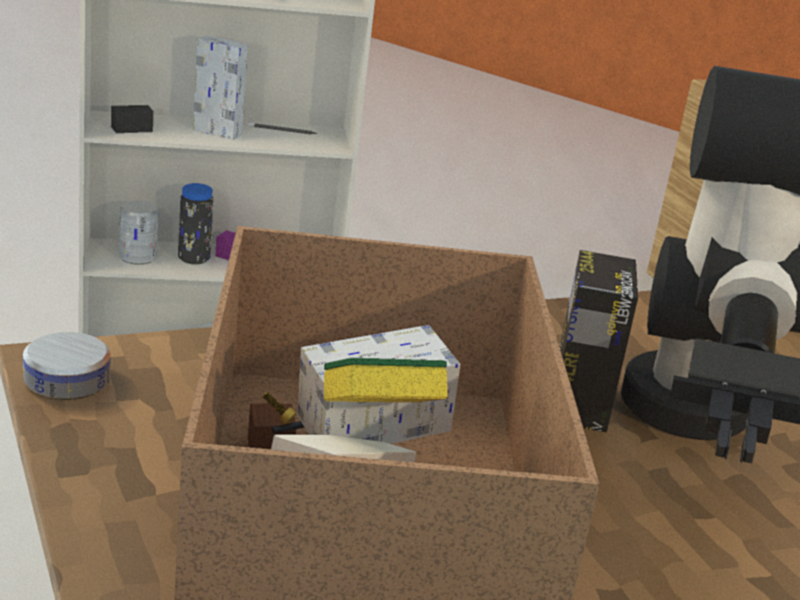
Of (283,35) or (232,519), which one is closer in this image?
(232,519)

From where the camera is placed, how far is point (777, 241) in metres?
1.173

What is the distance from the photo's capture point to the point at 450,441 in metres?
1.206

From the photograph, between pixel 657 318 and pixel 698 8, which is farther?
pixel 698 8

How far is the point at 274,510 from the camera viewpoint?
34.37 inches

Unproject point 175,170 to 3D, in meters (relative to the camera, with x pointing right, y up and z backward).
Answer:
(-0.452, 0.261, -2.423)

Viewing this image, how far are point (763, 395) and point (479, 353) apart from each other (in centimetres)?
31.4

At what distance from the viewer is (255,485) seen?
86.3 cm

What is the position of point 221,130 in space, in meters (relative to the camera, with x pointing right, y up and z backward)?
(-0.339, 0.322, -2.287)

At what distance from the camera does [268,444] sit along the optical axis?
1.126 meters

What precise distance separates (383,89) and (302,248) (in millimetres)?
3528

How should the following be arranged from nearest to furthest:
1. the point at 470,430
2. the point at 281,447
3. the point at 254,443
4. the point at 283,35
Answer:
the point at 281,447
the point at 254,443
the point at 470,430
the point at 283,35

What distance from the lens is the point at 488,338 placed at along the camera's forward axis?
4.138 ft

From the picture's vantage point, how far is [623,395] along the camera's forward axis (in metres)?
1.322

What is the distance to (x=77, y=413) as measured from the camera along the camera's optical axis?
1.175 m

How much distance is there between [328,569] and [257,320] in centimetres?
40.3

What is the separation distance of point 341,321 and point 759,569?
47.3 cm
